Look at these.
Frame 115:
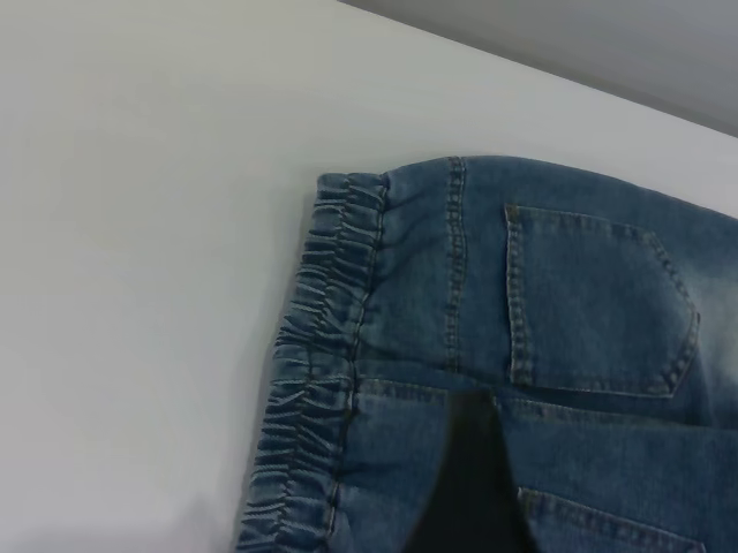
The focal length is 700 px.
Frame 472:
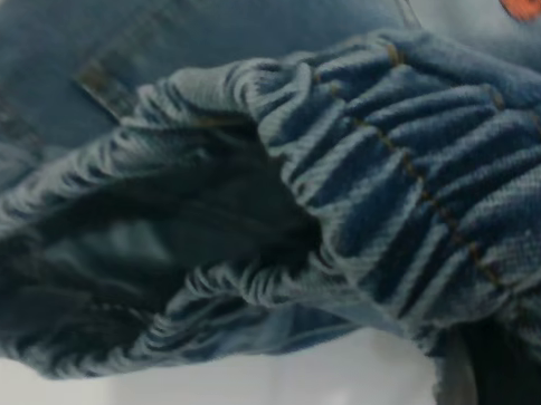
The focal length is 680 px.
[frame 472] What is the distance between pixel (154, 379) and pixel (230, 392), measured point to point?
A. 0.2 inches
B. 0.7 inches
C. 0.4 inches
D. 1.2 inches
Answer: D
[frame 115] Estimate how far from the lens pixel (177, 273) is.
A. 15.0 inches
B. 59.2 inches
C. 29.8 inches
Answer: A
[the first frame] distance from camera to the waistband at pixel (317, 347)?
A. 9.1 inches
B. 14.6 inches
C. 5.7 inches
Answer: B
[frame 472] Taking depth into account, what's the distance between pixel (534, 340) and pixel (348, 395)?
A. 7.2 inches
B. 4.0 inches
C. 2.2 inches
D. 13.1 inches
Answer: A
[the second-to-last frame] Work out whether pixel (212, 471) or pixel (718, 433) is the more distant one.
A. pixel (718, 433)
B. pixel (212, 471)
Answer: A
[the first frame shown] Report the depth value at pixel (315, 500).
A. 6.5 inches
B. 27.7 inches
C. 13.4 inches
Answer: C
